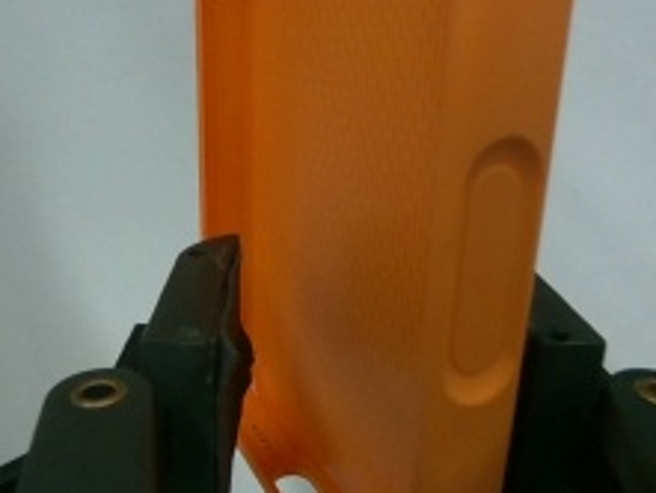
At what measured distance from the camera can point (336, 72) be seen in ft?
0.25

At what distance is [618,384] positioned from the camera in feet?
0.24

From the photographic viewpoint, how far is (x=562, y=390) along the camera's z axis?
0.07 metres

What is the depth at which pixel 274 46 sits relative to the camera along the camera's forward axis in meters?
0.09

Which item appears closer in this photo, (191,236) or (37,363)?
(37,363)

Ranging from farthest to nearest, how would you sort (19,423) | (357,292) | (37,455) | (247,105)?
(19,423) → (247,105) → (357,292) → (37,455)

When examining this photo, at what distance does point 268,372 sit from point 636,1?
31.1 cm

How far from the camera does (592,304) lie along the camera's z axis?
0.693 feet

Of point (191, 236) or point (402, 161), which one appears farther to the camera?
point (191, 236)

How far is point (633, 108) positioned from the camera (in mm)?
279

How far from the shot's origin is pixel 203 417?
0.245ft

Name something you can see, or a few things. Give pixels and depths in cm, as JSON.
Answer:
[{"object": "case", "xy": [387, 191], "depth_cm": 7.1}]

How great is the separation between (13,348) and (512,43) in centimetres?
17.7

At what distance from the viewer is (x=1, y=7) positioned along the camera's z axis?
293mm

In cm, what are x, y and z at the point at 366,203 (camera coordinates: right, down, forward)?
(0.4, -0.5, 7.5)

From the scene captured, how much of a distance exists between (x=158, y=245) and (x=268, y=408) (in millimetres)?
106

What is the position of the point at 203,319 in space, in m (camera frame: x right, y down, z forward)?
(-0.015, 0.009, 0.079)

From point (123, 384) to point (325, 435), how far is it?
0.110ft
